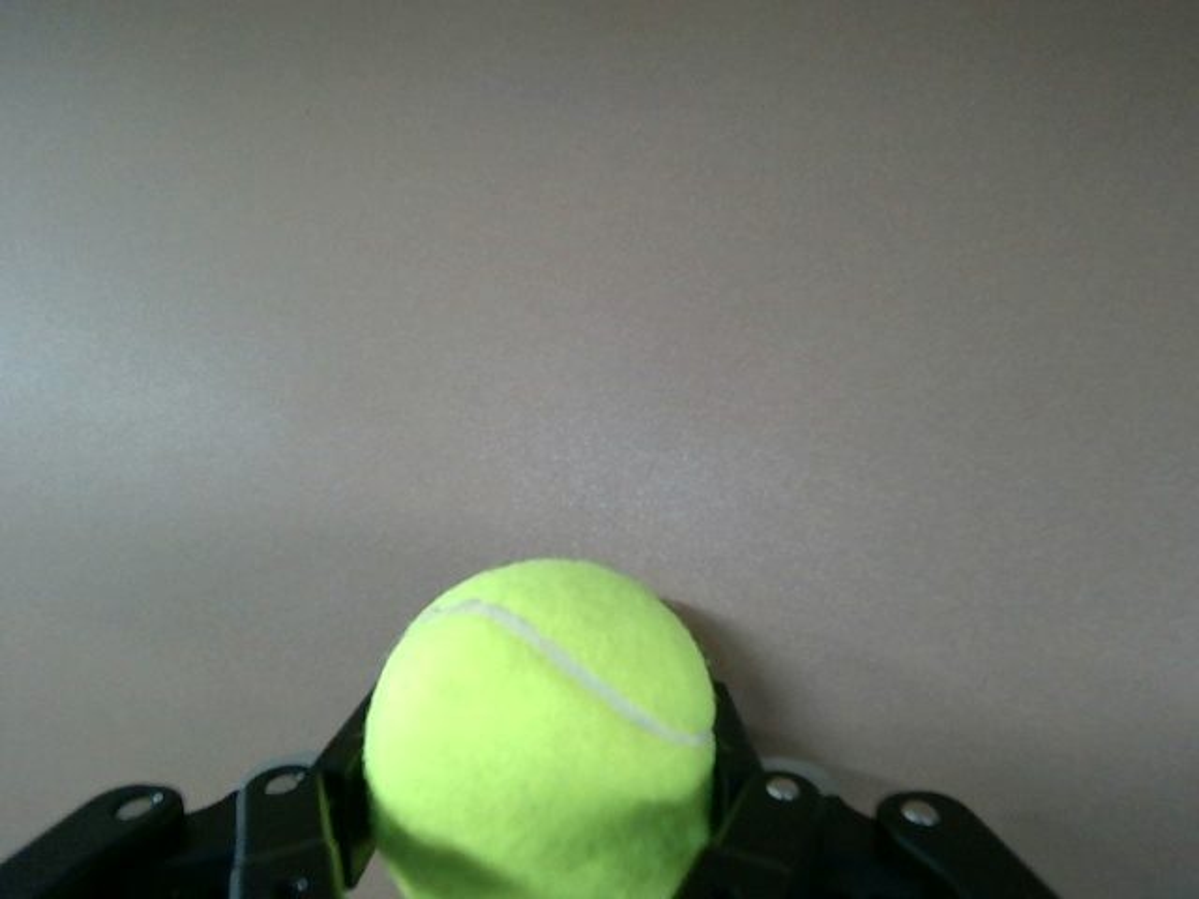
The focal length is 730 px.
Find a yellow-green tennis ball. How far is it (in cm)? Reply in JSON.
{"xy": [538, 750], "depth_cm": 11.5}
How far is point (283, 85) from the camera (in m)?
0.24
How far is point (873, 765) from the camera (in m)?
0.14
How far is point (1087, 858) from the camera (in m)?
0.13
